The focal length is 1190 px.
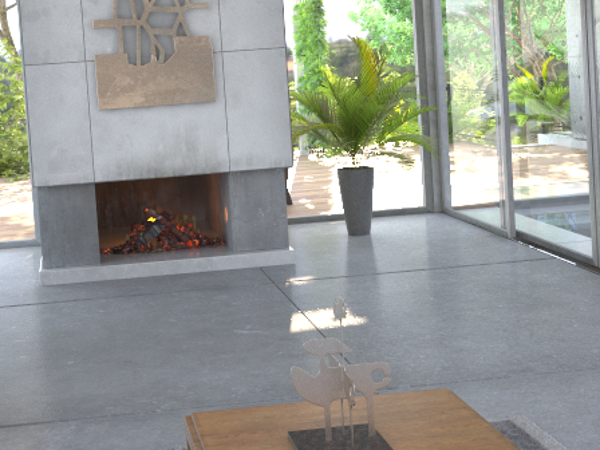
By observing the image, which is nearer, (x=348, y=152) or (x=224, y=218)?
(x=224, y=218)

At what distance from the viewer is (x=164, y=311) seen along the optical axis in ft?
26.3

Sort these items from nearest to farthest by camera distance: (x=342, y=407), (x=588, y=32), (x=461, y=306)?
(x=342, y=407) < (x=461, y=306) < (x=588, y=32)

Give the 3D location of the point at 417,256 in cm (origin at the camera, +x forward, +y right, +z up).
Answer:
(954, 91, -24)

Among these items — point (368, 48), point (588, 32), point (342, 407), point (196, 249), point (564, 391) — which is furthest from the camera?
point (368, 48)

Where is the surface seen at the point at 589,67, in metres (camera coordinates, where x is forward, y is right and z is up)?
(8.47, 2.02, 1.11)

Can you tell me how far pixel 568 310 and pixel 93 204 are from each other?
3.77m

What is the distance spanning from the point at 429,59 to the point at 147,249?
3.66 m

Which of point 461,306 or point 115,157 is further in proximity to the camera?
point 115,157

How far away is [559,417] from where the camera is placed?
17.9ft

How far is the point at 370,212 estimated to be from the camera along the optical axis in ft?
35.1

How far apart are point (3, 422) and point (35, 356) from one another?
125cm

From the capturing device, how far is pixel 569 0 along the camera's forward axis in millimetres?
8694

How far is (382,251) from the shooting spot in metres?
9.86

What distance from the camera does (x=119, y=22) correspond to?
352 inches

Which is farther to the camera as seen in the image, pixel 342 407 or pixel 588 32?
pixel 588 32

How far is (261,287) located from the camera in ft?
28.3

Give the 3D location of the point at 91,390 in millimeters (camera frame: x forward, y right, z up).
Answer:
(6199, -1085, -861)

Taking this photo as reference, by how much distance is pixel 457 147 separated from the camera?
1123cm

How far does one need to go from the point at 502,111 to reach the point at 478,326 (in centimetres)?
324

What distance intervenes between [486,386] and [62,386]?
2.19 metres

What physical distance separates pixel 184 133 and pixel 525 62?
2.79 meters

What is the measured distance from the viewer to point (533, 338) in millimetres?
6843
